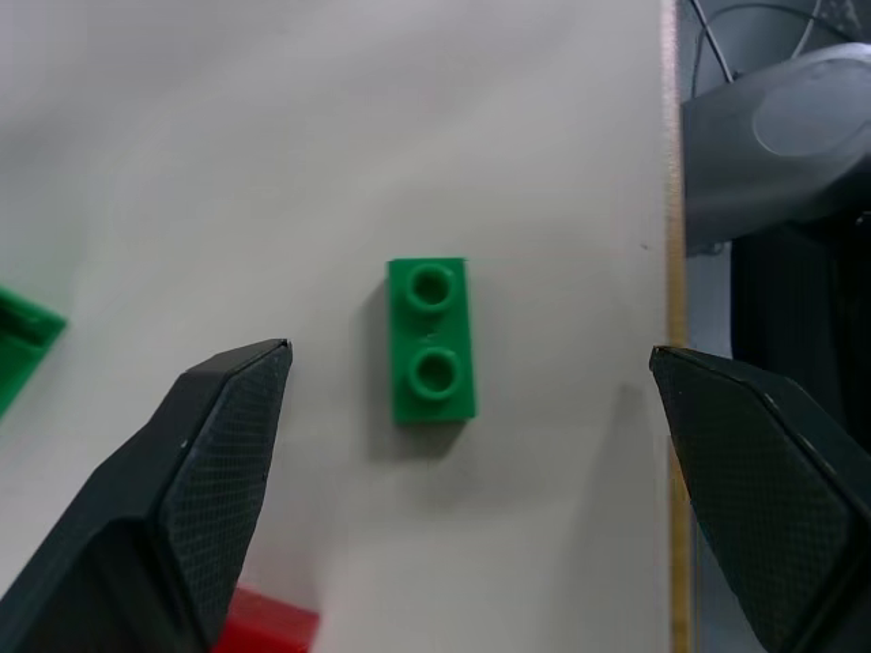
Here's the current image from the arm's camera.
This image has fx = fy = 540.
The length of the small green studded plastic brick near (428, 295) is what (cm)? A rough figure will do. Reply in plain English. Tip to tip, the small green studded plastic brick near (428, 295) measures about 3 cm.
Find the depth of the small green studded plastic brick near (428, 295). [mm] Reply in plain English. Seen from the camera, the small green studded plastic brick near (428, 295) lies at a depth of 110 mm.
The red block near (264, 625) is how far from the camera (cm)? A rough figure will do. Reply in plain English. The distance between the lens and the red block near (264, 625) is 9 cm.
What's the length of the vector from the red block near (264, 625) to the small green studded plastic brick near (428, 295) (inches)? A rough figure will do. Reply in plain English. The real-world distance between the red block near (264, 625) and the small green studded plastic brick near (428, 295) is approximately 3 in.
